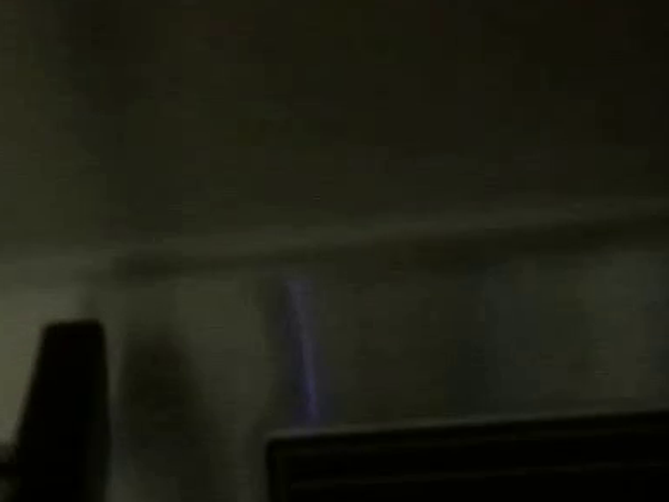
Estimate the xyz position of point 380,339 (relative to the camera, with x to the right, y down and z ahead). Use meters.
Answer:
(0.006, 0.012, 0.175)

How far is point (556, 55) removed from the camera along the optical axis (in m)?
0.147

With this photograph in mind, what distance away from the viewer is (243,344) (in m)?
0.176

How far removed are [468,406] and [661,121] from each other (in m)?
0.045

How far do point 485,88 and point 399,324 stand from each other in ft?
0.128

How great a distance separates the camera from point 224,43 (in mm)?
139

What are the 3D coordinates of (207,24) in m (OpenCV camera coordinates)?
(-0.014, -0.025, 0.136)

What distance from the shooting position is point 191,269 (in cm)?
17.7

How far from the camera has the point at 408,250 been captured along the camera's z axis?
17.6cm

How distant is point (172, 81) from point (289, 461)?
0.191ft

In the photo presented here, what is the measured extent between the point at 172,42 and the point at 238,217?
0.132ft

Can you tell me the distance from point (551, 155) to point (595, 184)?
1.1 cm

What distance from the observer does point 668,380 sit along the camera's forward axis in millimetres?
173

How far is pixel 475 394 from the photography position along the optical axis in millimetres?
174

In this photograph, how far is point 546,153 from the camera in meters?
0.166

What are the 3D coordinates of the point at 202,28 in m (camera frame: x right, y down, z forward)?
(-0.015, -0.024, 0.136)

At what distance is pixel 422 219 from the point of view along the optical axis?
176 mm
